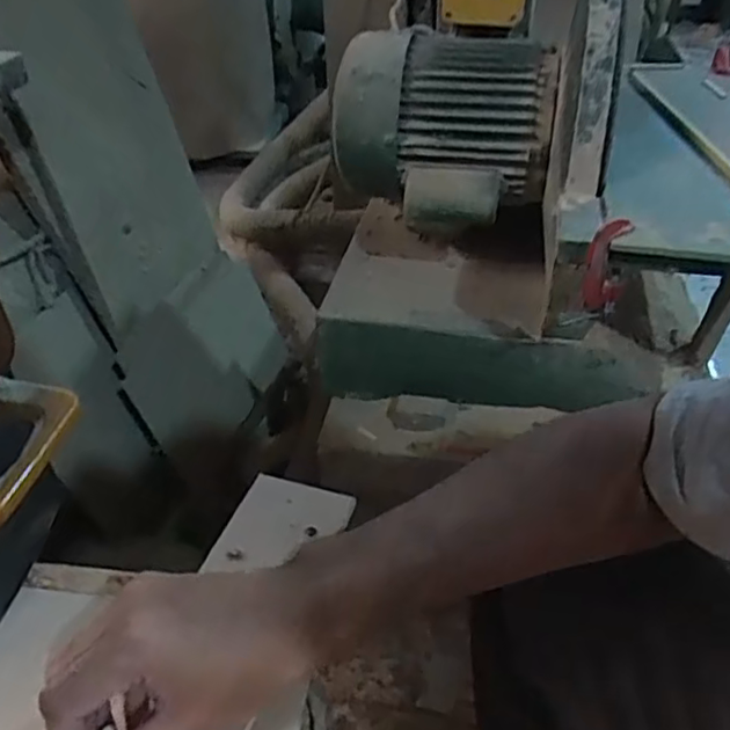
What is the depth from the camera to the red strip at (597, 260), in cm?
60.1
